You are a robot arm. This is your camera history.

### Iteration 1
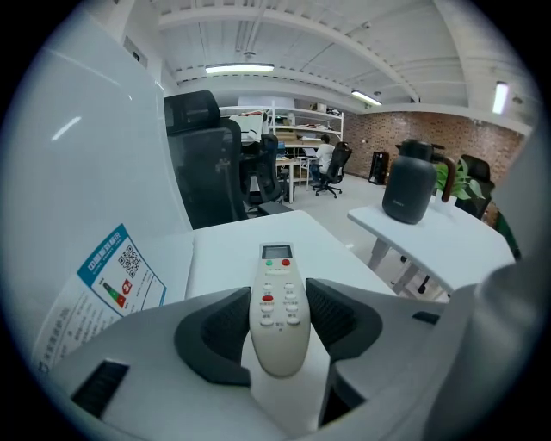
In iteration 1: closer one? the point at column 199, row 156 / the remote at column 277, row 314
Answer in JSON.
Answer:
{"estimate": "remote at column 277, row 314"}
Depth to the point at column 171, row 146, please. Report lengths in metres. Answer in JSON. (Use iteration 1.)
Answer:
{"estimate_m": 0.41}

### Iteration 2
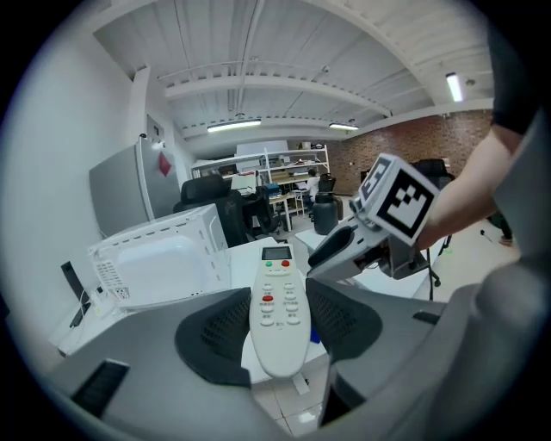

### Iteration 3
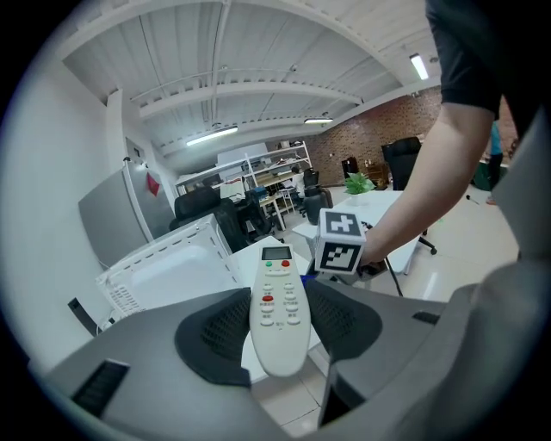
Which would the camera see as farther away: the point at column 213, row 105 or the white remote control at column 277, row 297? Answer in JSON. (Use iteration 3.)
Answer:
{"estimate": "point at column 213, row 105"}
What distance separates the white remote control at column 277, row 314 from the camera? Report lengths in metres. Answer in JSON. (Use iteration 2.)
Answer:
{"estimate_m": 0.07}
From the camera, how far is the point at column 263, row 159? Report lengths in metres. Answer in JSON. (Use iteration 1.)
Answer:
{"estimate_m": 1.20}
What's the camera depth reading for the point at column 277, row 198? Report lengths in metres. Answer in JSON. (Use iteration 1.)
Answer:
{"estimate_m": 1.41}
